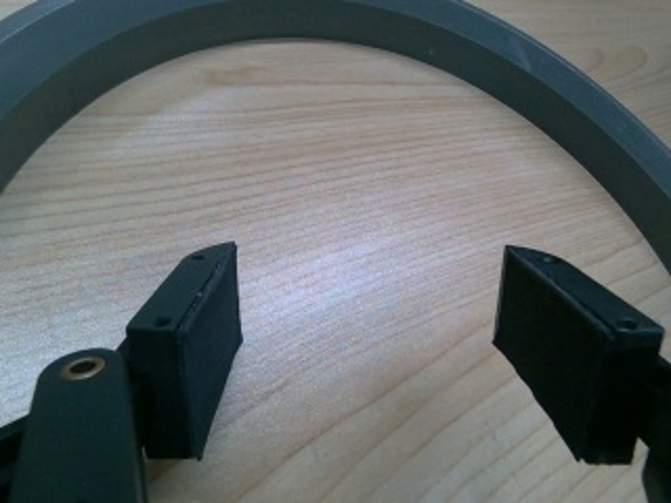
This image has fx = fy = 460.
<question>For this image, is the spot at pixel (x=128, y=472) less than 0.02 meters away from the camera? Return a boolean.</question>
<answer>false</answer>
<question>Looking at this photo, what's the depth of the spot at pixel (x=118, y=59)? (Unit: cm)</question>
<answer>12.2 centimeters</answer>
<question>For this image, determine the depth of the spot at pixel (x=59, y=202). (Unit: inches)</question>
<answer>4.2 inches</answer>
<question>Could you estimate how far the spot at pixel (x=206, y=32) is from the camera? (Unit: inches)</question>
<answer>5.5 inches</answer>
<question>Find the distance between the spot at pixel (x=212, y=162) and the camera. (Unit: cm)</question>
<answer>12.5 centimeters</answer>
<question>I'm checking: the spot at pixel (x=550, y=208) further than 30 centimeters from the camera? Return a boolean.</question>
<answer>false</answer>
